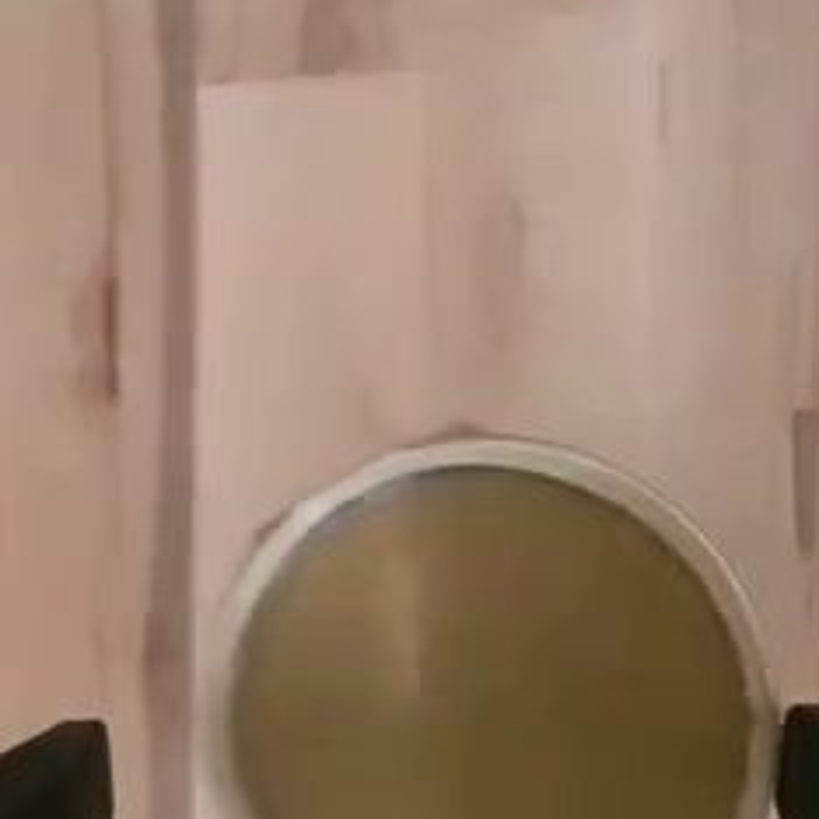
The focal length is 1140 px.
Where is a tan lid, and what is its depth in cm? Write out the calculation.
Pixel: (495, 712)
Opposite edges: (218, 712), (775, 712)
Size in the image = 775 - 218 = 557 px
Actual size: about 5.6 cm
Depth = focal length * actual size / size in the image = 1140 * 5.6 / 557 = 11.5 cm
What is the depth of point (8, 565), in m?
0.239
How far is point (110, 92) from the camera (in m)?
0.231
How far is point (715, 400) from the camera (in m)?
0.215
